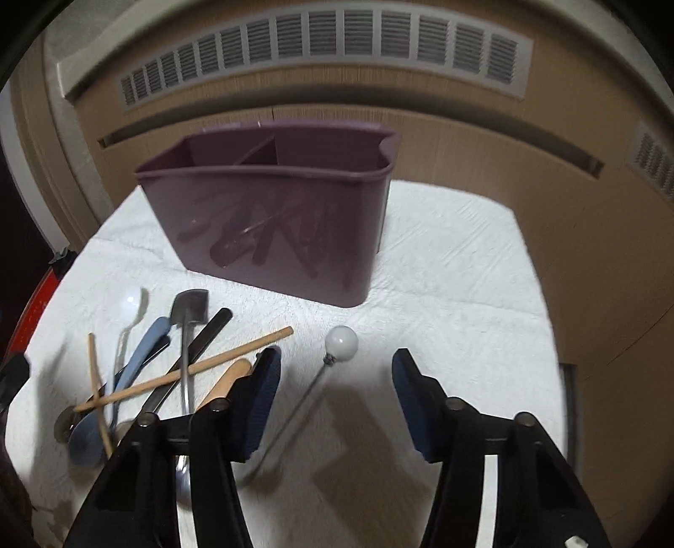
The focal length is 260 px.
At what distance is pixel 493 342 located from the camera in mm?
161

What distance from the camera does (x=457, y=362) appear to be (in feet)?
0.509

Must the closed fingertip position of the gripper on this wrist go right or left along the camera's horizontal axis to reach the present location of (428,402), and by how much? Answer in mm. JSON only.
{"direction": "right", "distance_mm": 32}

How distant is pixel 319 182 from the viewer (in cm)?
11.0

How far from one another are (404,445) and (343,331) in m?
0.084

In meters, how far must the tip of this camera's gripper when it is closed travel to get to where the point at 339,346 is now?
0.035

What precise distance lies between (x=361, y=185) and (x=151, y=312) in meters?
0.200

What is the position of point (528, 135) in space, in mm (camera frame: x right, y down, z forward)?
(222, -173, 199)

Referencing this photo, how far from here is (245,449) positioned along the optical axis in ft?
0.217

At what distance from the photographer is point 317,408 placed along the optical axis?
0.142m

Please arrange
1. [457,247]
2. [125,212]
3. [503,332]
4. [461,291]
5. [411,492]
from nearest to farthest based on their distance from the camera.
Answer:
[411,492], [503,332], [461,291], [457,247], [125,212]

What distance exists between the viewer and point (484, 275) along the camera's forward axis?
20.0cm

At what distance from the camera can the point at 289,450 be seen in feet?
0.412

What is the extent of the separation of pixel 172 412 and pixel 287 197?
0.156 meters

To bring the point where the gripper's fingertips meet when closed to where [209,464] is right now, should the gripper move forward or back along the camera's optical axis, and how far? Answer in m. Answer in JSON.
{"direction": "back", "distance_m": 0.078}

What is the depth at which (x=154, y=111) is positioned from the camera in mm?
259

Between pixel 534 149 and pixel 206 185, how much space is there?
1.083ft

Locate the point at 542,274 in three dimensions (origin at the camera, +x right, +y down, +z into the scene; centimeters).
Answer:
(34.5, -2.0, 33.1)

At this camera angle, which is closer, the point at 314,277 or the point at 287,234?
the point at 287,234

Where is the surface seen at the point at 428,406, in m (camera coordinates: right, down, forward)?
(0.032, 0.042, 0.079)

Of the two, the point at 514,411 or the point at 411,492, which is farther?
the point at 514,411

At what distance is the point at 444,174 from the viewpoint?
10.72 inches

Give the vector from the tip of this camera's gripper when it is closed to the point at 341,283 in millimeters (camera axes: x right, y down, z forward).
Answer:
(2, -38, 34)

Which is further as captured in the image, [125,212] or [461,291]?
[125,212]

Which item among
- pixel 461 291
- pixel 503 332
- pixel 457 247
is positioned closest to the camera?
pixel 503 332

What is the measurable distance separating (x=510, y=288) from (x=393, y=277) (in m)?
0.108

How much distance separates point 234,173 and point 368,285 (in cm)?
11.1
